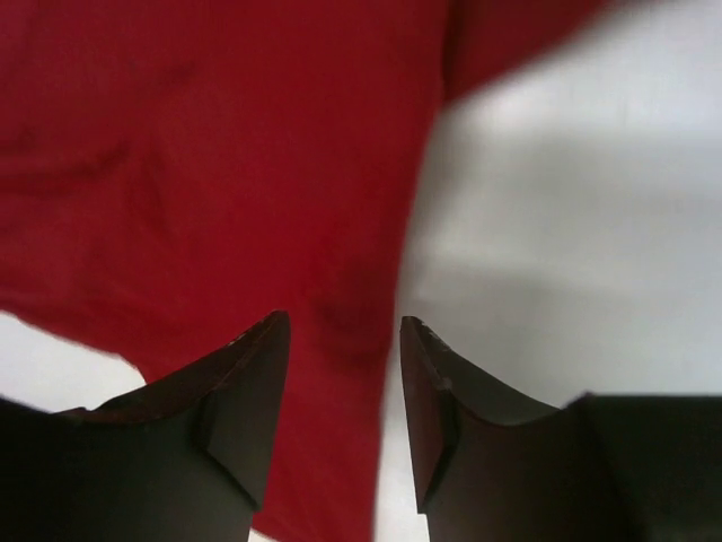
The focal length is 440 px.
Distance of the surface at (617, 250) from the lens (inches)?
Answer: It's roughly 5.9 inches from the lens.
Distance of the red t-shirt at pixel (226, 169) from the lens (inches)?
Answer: It's roughly 7.4 inches from the lens.
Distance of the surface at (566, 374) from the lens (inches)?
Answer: It's roughly 6.8 inches from the lens.
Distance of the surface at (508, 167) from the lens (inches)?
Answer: It's roughly 6.0 inches from the lens.
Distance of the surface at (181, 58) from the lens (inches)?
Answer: It's roughly 6.9 inches from the lens.
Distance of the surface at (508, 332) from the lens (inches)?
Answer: It's roughly 6.9 inches from the lens.
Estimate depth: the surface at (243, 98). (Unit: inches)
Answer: The camera is 6.8 inches from the surface at (243, 98).
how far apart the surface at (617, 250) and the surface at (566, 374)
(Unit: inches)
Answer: About 2.1 inches apart.
